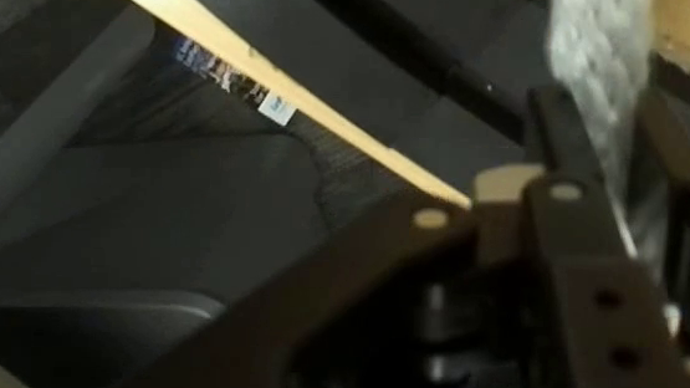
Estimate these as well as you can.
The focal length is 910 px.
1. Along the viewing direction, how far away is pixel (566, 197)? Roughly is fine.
about 5 inches
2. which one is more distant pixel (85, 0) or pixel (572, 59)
pixel (85, 0)
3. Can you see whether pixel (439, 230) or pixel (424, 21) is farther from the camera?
pixel (424, 21)
